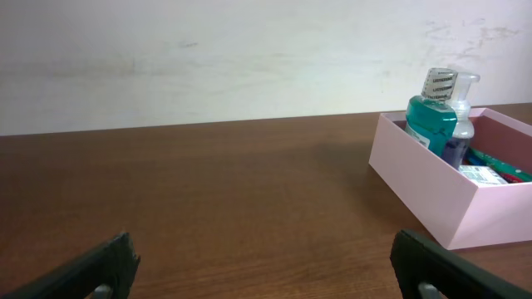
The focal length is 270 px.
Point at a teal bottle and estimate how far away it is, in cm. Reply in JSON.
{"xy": [431, 115], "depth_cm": 32.9}
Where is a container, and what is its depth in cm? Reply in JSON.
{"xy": [474, 215], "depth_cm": 27.9}
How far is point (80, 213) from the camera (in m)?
0.360
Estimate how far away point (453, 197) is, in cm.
29.0
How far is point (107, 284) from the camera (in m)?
0.080
